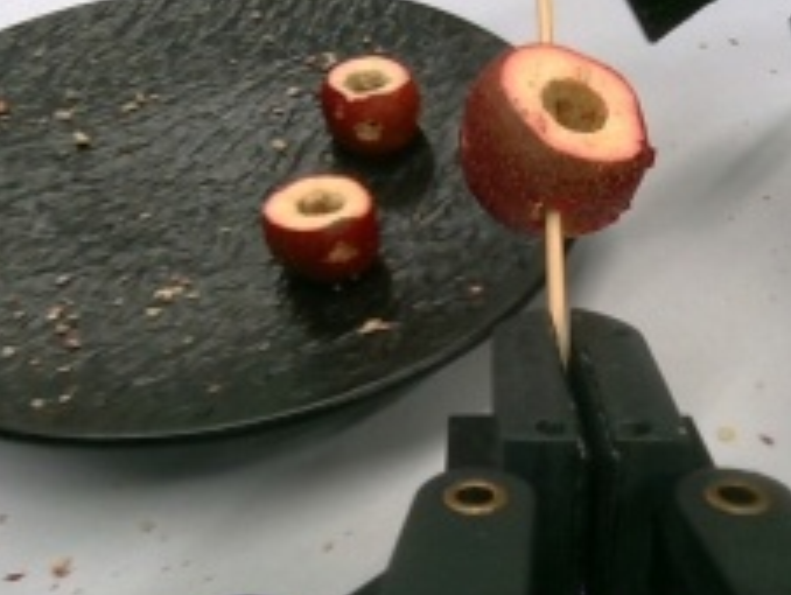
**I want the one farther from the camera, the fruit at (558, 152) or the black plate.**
The black plate

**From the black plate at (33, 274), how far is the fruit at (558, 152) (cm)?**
Approx. 15.4 cm

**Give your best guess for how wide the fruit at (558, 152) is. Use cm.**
Approx. 2.5 cm

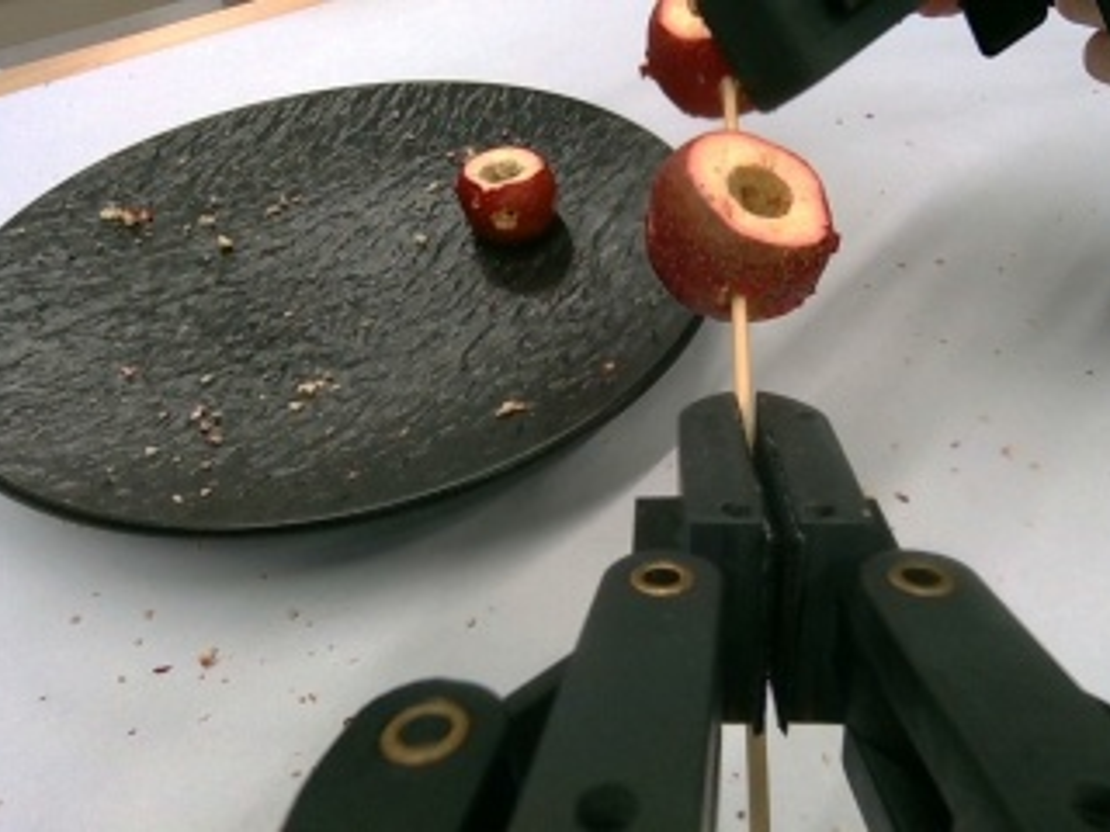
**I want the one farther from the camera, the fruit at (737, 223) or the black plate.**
The black plate

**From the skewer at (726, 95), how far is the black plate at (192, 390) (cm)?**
Approx. 14.8 cm

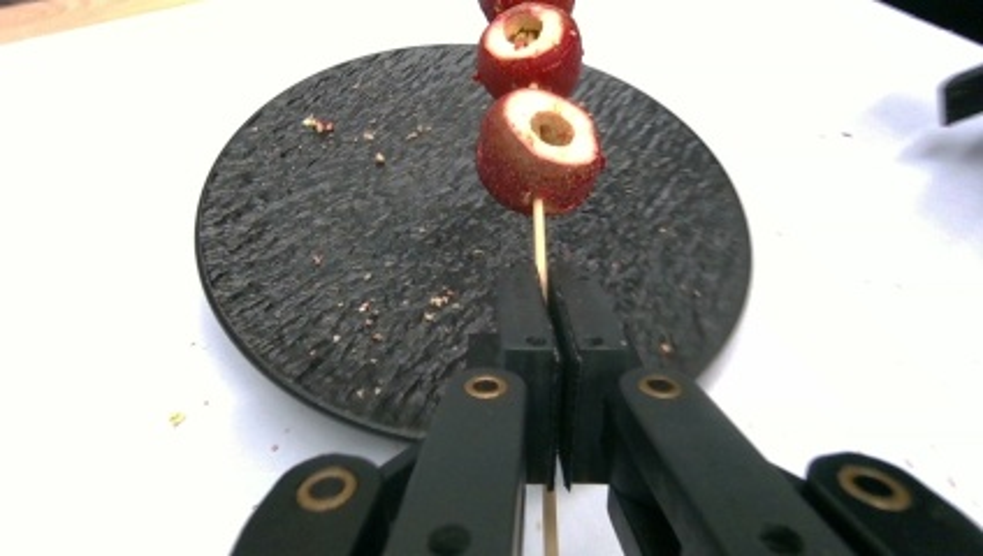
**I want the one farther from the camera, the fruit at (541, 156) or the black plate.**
The black plate

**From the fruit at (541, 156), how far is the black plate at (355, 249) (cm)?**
Approx. 11.2 cm

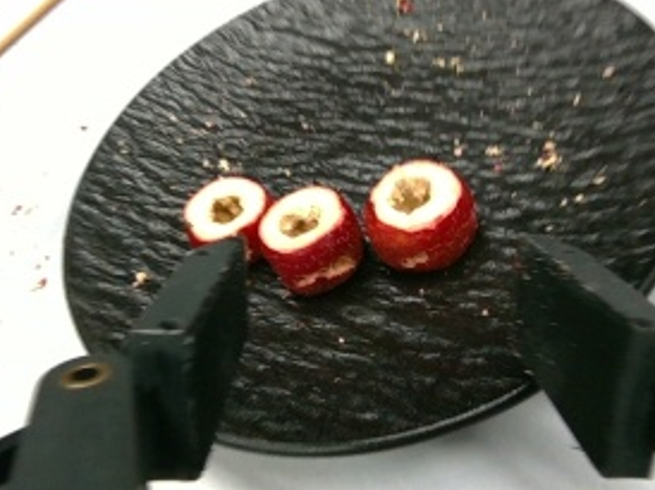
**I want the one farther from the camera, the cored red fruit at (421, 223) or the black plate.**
The black plate

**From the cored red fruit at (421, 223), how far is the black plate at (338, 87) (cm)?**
Approx. 9.6 cm

